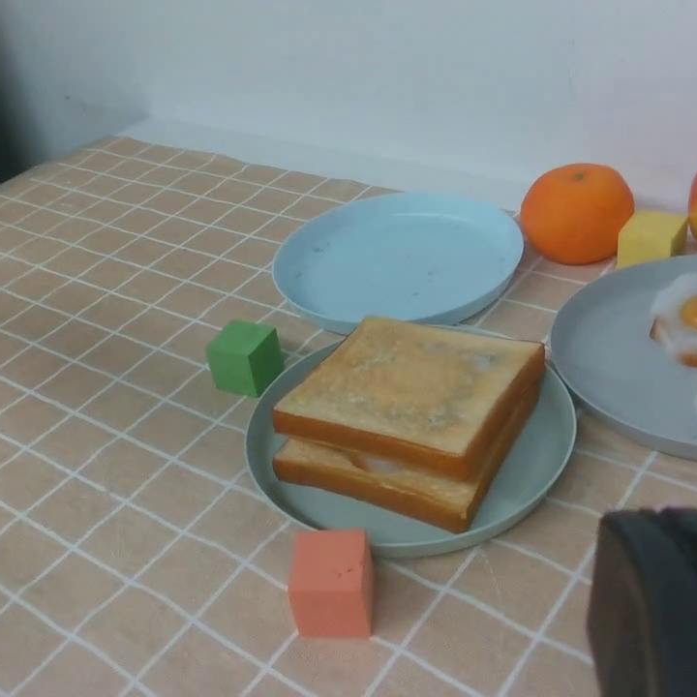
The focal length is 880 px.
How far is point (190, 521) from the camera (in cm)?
49.2
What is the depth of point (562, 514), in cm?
45.3
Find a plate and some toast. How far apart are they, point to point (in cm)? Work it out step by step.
Plate: pixel (407, 257), depth: about 67.5 cm
Toast: pixel (407, 400), depth: about 47.3 cm
Offset across the image: about 10.4 cm
Depth offset = 67.5 - 47.3 = 20.2 cm
Distance = sqrt(offset across the image^2 + depth offset^2) = sqrt(10.4^2 + 20.2^2) = 22.7 cm
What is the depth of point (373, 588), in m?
0.424
